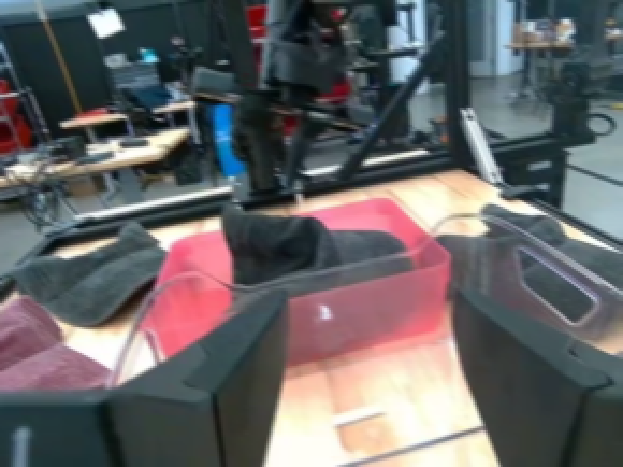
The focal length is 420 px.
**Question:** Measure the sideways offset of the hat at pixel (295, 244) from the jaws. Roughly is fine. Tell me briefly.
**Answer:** Should be 2 inches to the left.

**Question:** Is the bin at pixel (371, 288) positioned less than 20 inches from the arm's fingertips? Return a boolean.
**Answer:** True

